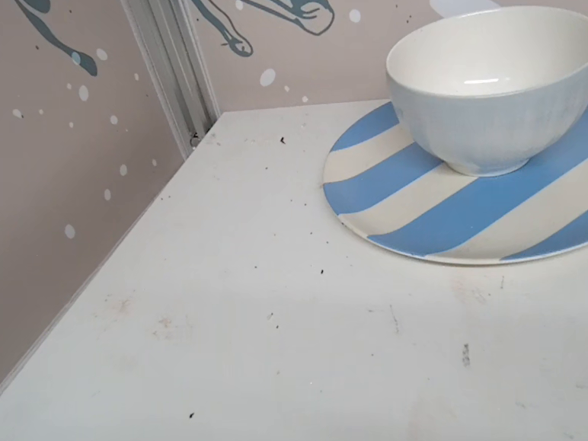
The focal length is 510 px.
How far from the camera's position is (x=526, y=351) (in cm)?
21.7

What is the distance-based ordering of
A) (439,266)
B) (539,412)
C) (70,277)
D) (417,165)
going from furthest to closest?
(70,277) → (417,165) → (439,266) → (539,412)

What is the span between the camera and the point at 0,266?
0.36m

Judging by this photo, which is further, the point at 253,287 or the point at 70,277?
the point at 70,277

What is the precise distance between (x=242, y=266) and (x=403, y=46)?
164 millimetres

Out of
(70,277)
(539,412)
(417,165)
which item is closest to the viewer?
(539,412)

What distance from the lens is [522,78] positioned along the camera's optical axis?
32.7cm

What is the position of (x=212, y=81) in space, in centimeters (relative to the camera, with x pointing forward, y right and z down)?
(52.7, -8.0, -12.7)

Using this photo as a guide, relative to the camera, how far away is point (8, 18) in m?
0.37

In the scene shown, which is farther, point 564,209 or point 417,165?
point 417,165

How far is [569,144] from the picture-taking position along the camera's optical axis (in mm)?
316

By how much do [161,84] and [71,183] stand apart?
139 millimetres

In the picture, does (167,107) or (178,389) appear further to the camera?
(167,107)

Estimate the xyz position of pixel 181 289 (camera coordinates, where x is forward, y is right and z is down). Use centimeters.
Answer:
(30.8, -6.7, 4.0)

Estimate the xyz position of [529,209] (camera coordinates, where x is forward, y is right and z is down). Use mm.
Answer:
(281, 131, -5)

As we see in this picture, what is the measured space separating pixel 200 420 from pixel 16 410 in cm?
10.7

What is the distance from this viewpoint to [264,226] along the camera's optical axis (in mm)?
337

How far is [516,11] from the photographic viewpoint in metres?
0.33

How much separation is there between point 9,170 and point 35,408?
0.17 meters

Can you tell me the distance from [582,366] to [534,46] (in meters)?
0.20

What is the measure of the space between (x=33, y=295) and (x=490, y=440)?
32.6 centimetres

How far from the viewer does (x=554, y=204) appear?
0.918 ft

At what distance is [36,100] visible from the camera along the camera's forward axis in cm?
38.6
